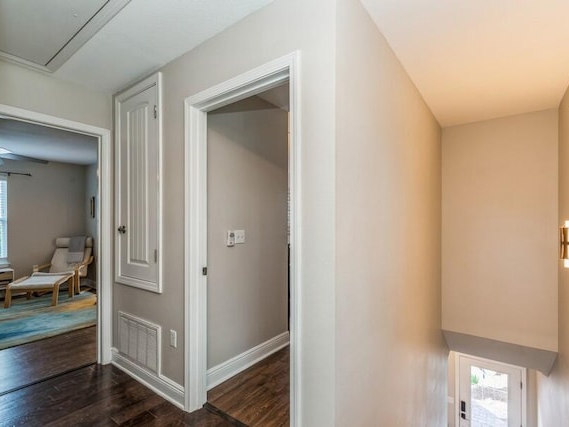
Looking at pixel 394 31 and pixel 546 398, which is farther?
pixel 546 398

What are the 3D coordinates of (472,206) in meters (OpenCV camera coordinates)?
(2.23, -0.08, 3.49)

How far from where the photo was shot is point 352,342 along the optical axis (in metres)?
1.48

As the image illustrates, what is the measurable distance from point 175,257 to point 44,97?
172cm

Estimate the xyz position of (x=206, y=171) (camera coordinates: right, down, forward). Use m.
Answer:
(-0.57, -0.31, 2.13)

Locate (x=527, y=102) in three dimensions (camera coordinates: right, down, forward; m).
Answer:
(2.38, -1.09, 2.88)

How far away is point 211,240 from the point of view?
7.65 feet

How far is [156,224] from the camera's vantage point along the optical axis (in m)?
2.29

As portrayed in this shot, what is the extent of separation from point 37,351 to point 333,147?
3660mm

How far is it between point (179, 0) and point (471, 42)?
1.82 m

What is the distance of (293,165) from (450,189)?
9.68ft

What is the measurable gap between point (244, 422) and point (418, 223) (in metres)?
2.07

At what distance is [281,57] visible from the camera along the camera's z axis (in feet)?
5.00

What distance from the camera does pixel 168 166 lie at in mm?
2200

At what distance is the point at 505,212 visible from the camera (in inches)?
130

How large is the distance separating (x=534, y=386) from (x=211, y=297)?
4912mm

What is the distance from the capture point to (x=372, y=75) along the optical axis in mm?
1712

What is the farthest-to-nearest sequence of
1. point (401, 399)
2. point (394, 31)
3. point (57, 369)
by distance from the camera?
point (57, 369), point (401, 399), point (394, 31)

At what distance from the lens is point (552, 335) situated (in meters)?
3.07

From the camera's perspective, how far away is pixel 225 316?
245cm

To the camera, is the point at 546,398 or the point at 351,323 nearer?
the point at 351,323

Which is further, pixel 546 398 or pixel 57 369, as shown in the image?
pixel 546 398

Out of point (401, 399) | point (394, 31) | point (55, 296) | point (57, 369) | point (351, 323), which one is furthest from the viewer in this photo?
point (55, 296)
